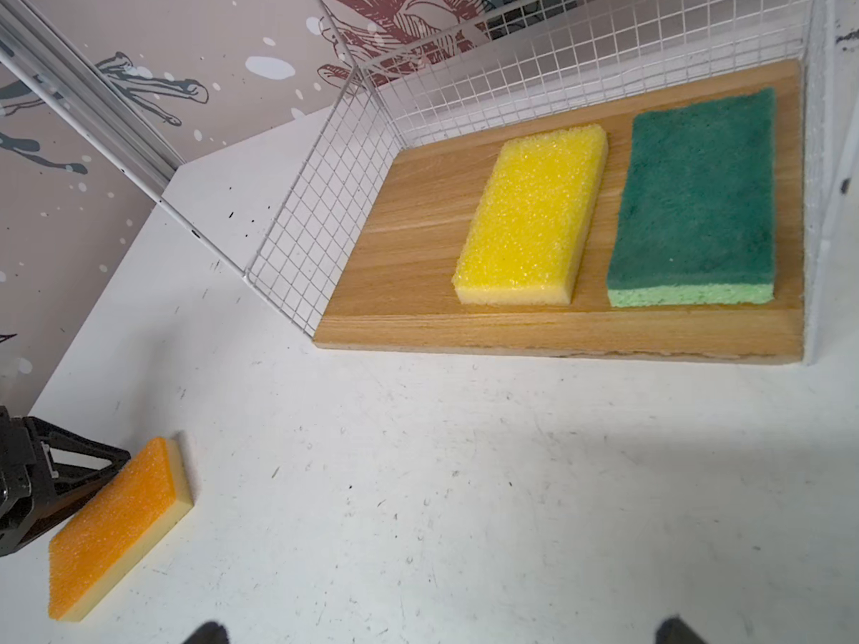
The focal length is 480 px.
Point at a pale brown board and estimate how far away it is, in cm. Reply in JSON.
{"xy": [393, 308], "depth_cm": 33.1}
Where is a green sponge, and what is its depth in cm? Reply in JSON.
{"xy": [694, 239], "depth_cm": 22.4}
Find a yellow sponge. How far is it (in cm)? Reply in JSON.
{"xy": [531, 221], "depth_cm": 28.0}
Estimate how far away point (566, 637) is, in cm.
20.5
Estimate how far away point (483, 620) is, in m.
0.223
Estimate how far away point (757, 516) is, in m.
0.194
